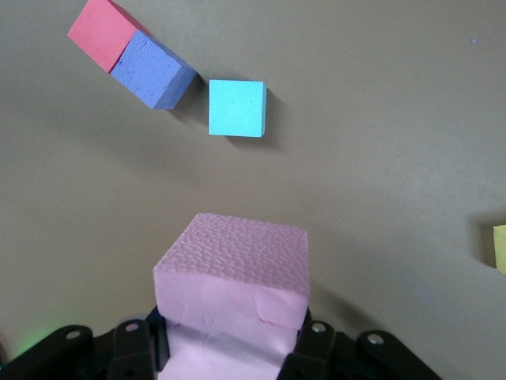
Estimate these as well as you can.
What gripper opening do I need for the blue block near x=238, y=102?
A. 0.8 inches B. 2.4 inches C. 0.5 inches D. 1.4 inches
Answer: B. 2.4 inches
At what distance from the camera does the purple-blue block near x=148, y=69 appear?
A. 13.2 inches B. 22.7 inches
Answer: A. 13.2 inches
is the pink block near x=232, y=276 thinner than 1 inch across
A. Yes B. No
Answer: B. No
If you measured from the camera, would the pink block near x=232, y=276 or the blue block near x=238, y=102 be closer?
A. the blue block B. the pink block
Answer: B. the pink block
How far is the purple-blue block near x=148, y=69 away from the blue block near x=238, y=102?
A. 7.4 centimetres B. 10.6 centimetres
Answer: B. 10.6 centimetres
